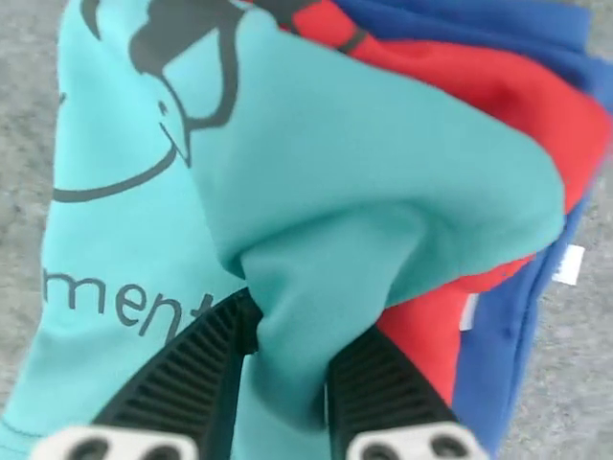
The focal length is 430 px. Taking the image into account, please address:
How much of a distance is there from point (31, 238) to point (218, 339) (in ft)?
0.434

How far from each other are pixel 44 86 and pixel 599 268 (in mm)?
251

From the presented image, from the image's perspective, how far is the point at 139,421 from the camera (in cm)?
8.0

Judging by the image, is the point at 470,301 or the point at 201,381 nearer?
the point at 201,381

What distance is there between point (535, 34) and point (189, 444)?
0.505 ft

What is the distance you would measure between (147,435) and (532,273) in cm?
12.8

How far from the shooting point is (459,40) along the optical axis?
14.1cm

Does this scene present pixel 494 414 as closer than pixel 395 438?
No

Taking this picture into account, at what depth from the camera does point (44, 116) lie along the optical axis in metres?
0.178

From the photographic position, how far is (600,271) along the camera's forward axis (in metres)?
0.196

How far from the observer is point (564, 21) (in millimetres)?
142

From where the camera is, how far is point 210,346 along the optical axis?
10.2 cm

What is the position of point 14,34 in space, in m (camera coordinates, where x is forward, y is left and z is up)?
(0.171, 0.120, 0.078)

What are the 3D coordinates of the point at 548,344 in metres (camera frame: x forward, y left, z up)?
(0.204, -0.109, -0.054)

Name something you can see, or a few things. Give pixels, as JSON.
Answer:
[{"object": "folded red shirt", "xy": [460, 77]}, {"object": "teal printed cotton shirt", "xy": [384, 172]}]

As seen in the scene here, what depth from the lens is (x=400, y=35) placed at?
0.143 meters

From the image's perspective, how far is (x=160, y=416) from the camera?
8.2cm

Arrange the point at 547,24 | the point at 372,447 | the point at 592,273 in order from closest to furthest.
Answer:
the point at 372,447 → the point at 547,24 → the point at 592,273
